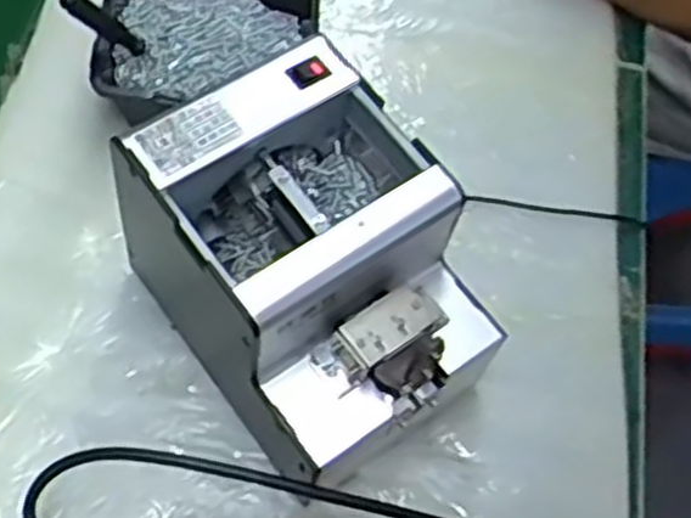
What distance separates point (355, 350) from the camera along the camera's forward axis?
1.501 ft

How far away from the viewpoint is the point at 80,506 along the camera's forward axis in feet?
1.633

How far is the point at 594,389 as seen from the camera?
574 millimetres

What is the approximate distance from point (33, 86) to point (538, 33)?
14.60 inches

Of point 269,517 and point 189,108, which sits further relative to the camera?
point 269,517

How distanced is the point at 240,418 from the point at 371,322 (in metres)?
0.116

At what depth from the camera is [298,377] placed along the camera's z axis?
0.511 meters

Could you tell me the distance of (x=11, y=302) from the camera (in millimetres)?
549

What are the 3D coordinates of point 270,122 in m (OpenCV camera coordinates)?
(-0.037, -0.067, 0.458)

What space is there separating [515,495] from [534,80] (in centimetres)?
32.3

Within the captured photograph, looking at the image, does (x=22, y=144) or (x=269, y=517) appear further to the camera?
(x=22, y=144)

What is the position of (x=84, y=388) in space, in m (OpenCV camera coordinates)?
(-0.150, 0.075, 0.533)

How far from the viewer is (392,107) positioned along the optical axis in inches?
25.89

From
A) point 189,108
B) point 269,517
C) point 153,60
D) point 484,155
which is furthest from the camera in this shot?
point 484,155

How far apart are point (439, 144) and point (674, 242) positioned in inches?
22.34

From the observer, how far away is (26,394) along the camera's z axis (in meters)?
0.523

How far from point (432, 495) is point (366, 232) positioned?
17.2 cm

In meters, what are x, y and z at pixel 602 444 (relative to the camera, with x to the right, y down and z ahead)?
(0.153, 0.110, 0.561)

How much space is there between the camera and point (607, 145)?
0.671m

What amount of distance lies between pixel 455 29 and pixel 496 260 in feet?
0.708

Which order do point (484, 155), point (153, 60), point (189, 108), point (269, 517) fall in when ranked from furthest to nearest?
point (484, 155)
point (153, 60)
point (269, 517)
point (189, 108)

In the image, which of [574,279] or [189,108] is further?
[574,279]

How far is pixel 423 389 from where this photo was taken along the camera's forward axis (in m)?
0.482
